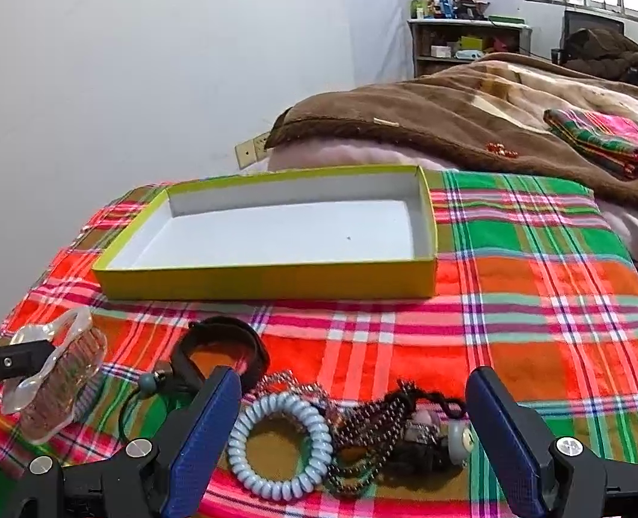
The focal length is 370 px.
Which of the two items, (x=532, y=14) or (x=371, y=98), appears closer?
(x=371, y=98)

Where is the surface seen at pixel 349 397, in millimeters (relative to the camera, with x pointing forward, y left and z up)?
(186, -15, -73)

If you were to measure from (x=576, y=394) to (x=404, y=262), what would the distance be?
0.424ft

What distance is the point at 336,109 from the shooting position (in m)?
0.569

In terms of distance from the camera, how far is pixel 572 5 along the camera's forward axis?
5.062 feet

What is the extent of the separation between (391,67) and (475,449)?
2.147 metres

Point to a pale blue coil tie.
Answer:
(278, 445)

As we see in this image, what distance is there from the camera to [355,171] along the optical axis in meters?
0.348

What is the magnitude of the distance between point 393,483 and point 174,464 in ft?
0.378

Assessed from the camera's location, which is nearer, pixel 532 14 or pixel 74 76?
pixel 74 76

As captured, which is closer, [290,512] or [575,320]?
[290,512]

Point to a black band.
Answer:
(227, 333)

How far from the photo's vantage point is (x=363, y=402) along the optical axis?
0.597ft

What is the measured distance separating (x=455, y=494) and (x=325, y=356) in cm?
10.7

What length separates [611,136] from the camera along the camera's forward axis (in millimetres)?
504

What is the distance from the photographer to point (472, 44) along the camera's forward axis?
74.22 inches

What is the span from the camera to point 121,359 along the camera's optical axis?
0.232m

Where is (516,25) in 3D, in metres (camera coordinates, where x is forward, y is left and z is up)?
(1.551, -1.061, 1.330)

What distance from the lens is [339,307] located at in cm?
24.3
